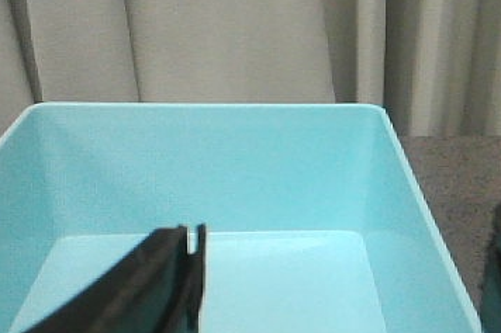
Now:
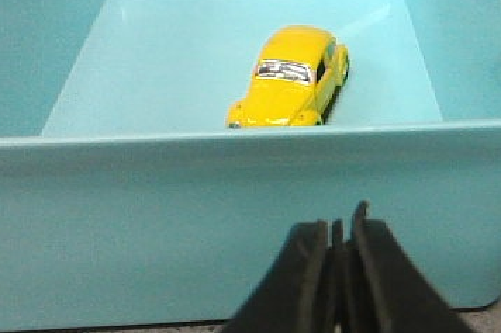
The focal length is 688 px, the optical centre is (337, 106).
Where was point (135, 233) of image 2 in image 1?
out of view
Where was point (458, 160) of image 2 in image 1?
out of view
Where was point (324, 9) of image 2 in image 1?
[282, 256]
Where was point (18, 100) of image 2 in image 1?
out of view
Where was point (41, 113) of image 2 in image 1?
out of view
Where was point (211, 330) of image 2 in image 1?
out of view
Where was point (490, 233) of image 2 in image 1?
out of view
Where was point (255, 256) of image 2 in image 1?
out of view
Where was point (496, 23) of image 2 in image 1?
out of view
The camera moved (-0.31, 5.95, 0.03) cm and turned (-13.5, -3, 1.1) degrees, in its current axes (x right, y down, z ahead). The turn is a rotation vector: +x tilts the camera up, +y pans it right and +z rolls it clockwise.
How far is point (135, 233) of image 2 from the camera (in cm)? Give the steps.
Same point in image 1: out of view, so can't triangulate
Depth by eye ≈ 23.4 cm
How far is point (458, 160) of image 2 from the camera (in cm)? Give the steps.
Same point in image 1: out of view, so can't triangulate
Depth by eye ≈ 22.0 cm
